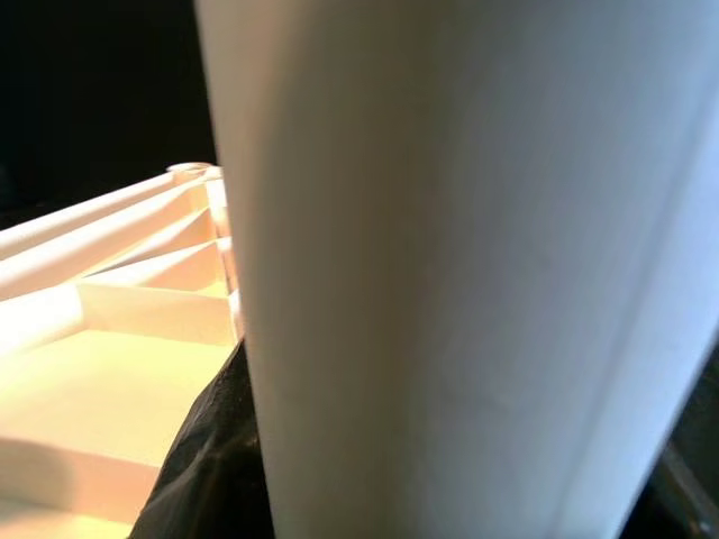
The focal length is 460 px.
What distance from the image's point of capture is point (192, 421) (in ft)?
0.219

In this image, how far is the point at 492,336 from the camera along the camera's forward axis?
5.1 cm

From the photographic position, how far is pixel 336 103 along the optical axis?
44 millimetres

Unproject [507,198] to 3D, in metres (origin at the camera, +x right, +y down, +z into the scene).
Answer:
(0.015, -0.006, 0.045)

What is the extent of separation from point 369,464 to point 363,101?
0.046m

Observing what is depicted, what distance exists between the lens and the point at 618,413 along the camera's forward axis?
0.187 ft

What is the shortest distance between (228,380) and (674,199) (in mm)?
63

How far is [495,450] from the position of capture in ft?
0.189

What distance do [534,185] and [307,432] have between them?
43mm

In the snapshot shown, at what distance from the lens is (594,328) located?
0.051 metres

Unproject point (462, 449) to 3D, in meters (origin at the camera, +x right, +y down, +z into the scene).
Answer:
(0.013, 0.024, 0.058)

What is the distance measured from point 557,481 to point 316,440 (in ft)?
0.109

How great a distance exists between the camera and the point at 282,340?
0.191 ft

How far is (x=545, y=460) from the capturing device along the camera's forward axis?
0.059m

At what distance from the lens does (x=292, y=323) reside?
0.185 ft

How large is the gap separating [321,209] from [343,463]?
0.117 ft

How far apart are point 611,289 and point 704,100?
20mm

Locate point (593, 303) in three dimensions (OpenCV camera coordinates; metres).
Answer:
(0.026, 0.005, 0.050)
